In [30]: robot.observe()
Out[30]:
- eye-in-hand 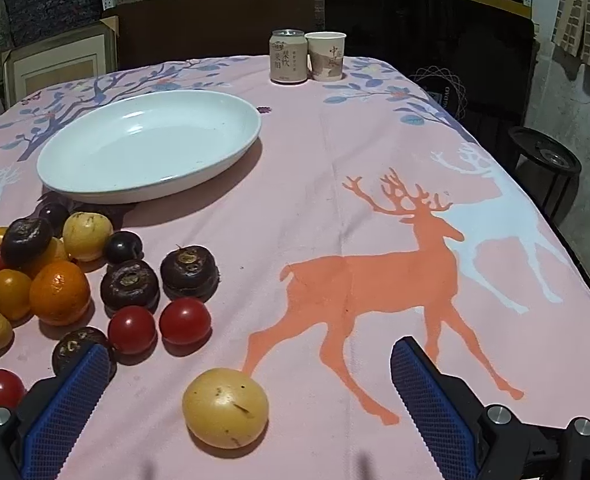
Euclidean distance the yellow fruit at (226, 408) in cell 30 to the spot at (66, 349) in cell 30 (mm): 105
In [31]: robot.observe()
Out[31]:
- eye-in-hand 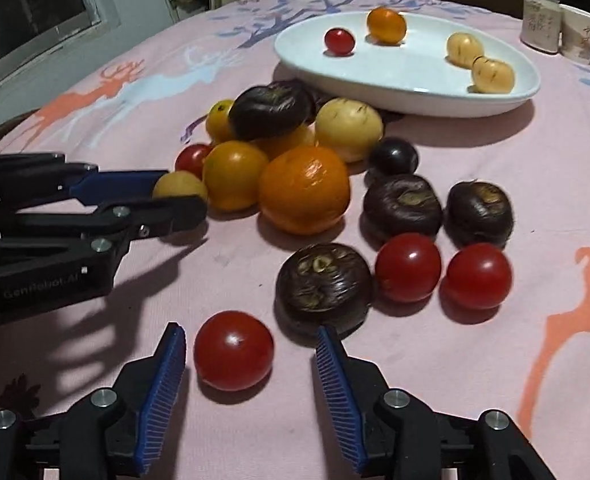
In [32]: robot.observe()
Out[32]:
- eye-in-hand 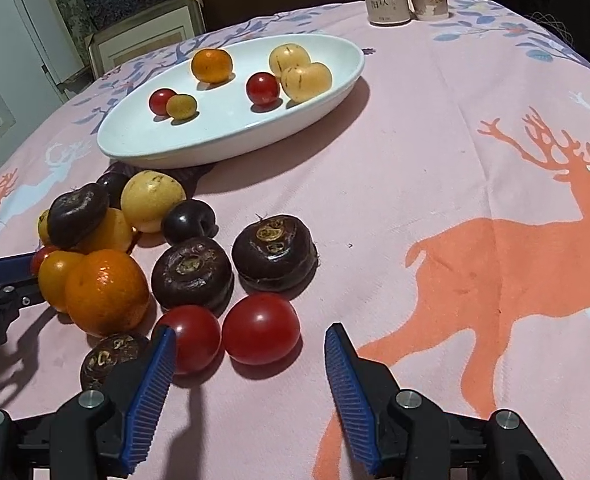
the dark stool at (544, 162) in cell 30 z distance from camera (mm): 1067
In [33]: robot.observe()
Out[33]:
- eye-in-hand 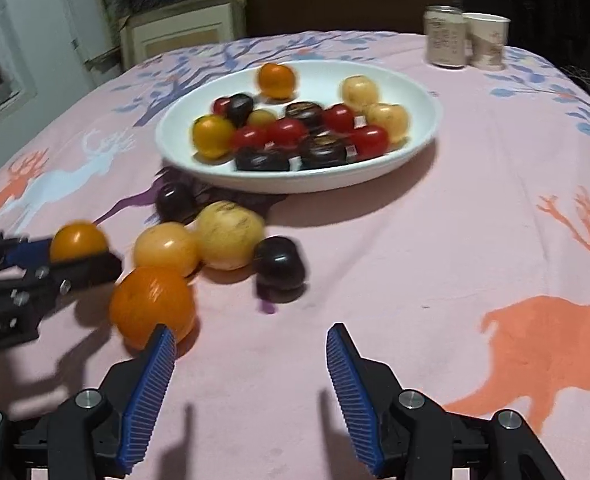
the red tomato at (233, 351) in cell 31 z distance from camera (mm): 116
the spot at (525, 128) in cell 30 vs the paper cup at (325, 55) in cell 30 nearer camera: paper cup at (325, 55) in cell 30
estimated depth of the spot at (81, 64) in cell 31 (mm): 1095
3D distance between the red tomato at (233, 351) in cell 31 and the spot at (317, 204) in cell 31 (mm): 77
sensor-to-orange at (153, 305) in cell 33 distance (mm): 153
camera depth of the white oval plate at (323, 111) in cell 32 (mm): 235
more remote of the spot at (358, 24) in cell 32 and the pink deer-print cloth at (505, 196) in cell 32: spot at (358, 24) in cell 32
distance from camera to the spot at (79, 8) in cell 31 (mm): 1036
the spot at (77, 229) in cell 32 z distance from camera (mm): 175
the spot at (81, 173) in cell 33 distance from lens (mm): 332
